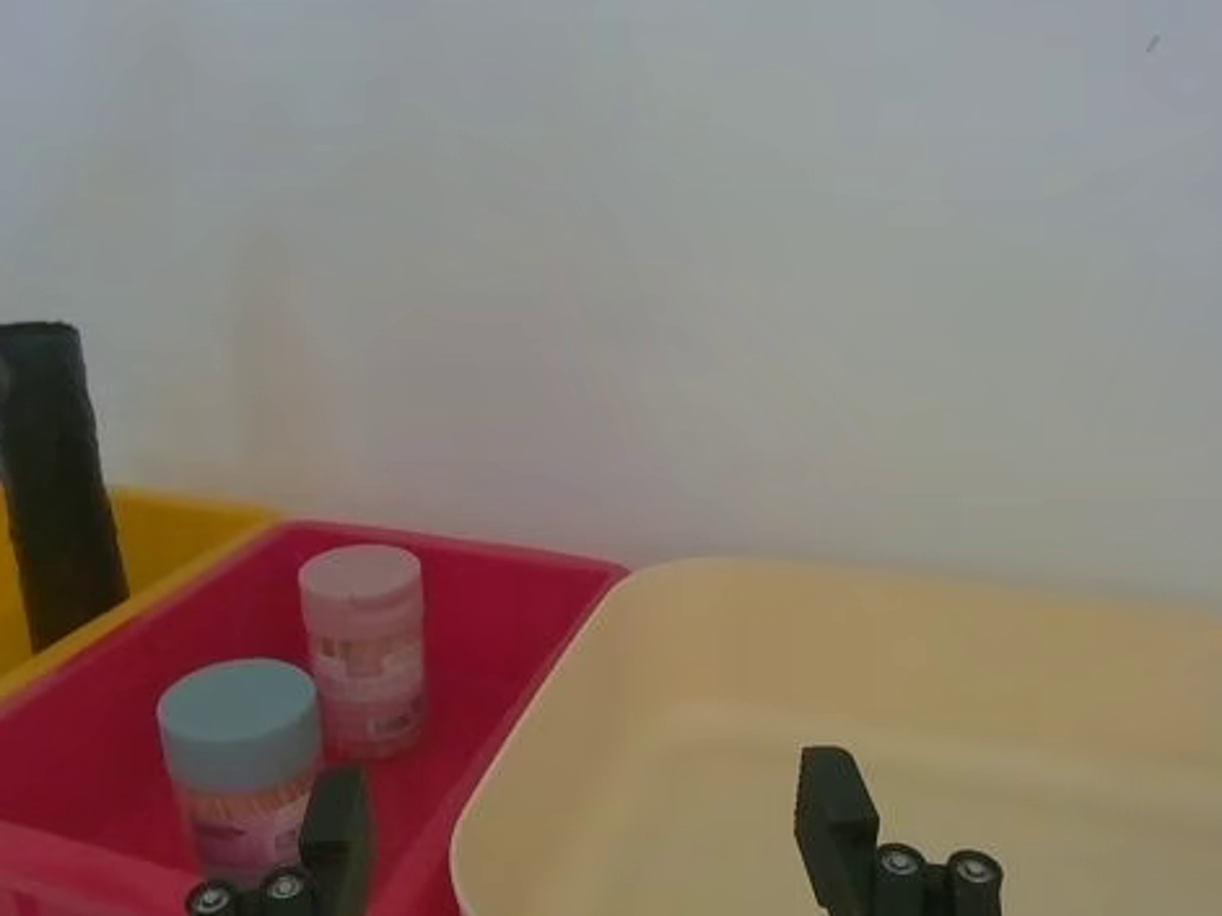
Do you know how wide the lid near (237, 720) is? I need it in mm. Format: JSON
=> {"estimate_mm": 47}
